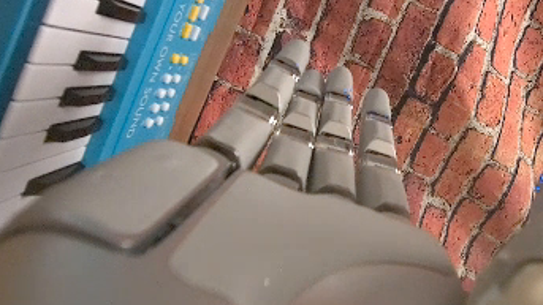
Of the two, the point at [489, 60] and the point at [53, 165], the farther is the point at [489, 60].
Along the camera's viewing axis, the point at [113, 125] is 24.9cm out.
Depth-wise, of the point at [421, 37] and the point at [21, 169], the nearer is the point at [21, 169].
From where the picture was taken, the point at [380, 60] is about 63.6cm away.
From the lens, the point at [415, 22] is about 59.1cm away.
